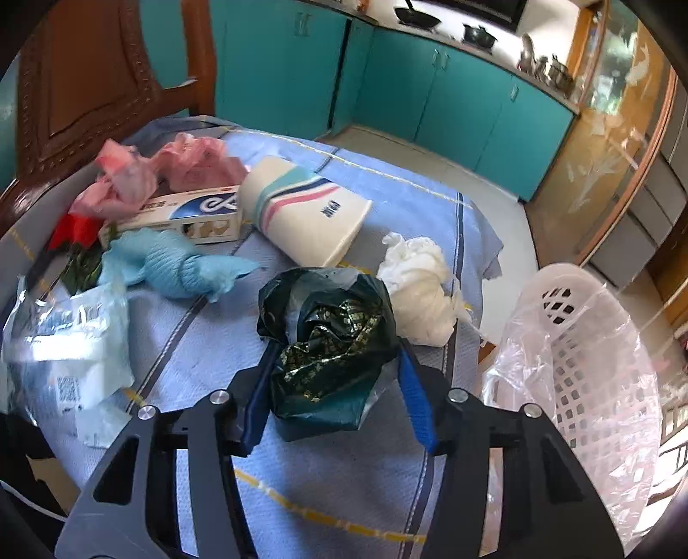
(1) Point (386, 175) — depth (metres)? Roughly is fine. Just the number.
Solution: 0.29
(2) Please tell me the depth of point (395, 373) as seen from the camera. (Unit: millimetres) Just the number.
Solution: 104
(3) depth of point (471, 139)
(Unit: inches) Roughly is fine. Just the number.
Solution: 50
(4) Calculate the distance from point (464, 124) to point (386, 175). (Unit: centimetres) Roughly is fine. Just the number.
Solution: 138
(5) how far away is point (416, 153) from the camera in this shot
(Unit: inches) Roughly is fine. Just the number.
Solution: 56
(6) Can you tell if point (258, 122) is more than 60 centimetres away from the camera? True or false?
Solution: true
